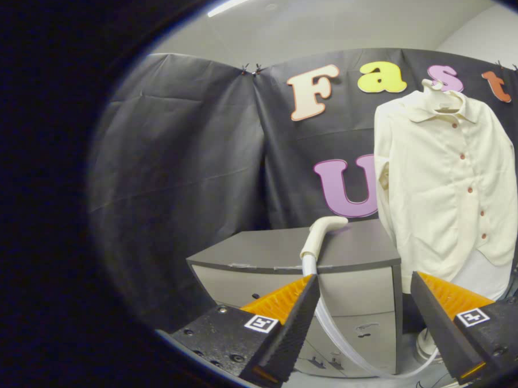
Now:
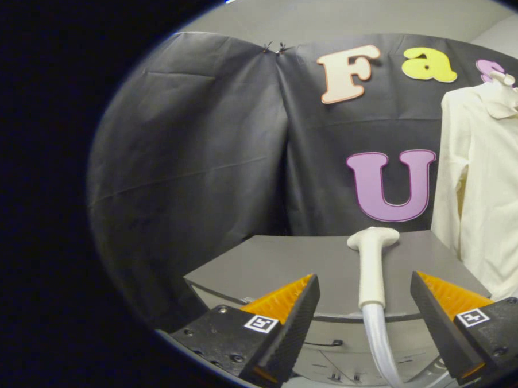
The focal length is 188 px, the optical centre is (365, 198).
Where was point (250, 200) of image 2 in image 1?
[236, 203]
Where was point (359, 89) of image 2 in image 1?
[321, 106]
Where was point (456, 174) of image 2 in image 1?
[378, 170]
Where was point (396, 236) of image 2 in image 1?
[344, 222]
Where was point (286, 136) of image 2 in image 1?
[263, 150]
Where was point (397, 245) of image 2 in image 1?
[344, 229]
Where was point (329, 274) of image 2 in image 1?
[289, 247]
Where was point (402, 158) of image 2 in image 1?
[358, 162]
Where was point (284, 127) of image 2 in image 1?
[262, 142]
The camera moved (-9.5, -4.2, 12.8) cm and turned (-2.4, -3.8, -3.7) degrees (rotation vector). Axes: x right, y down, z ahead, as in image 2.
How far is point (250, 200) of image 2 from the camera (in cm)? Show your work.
Match in image 1: (236, 203)
Lens distortion: too large to triangulate
Depth ≈ 47.9 cm
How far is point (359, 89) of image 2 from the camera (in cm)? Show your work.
Match in image 1: (321, 106)
Lens distortion: too large to triangulate
Depth ≈ 59.1 cm
